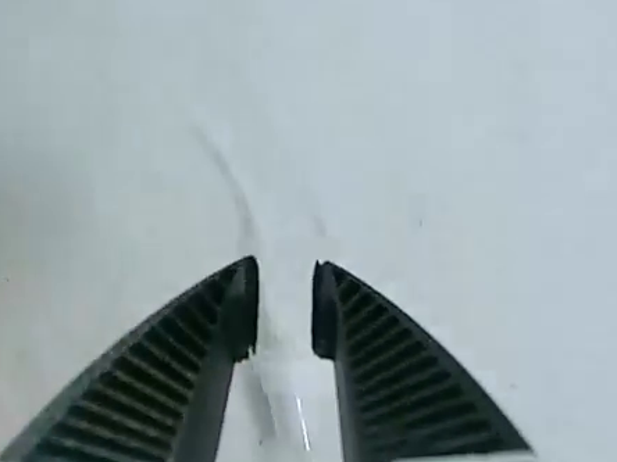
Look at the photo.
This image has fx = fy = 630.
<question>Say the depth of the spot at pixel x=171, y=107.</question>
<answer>About 28.4cm.</answer>
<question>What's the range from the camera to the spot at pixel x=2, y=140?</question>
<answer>Roughly 26.9cm from the viewpoint.</answer>
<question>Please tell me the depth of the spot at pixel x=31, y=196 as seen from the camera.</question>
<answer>It's about 26.7cm away.</answer>
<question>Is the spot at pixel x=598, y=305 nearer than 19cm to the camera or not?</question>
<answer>No.</answer>
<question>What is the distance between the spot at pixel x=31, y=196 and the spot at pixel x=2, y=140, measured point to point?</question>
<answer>Just about 2.8cm.</answer>
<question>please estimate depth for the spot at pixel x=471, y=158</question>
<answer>That's 30.5cm.</answer>
